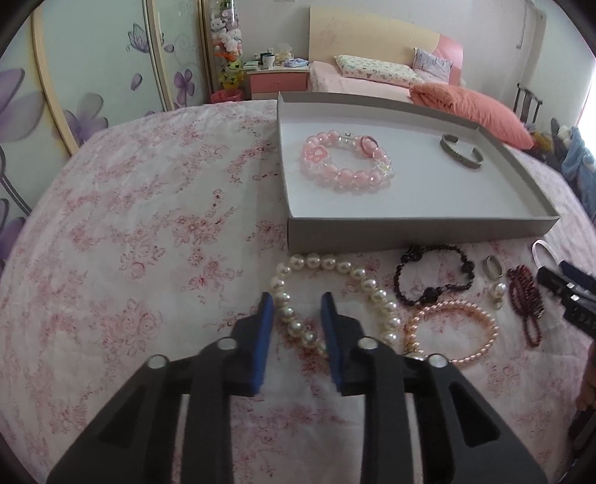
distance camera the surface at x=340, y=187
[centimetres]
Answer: About 18.3 cm from the camera.
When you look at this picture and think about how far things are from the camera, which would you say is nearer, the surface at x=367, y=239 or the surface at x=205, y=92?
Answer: The surface at x=367, y=239, by the look of it.
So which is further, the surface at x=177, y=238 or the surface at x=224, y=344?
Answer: The surface at x=177, y=238, it's more distant.
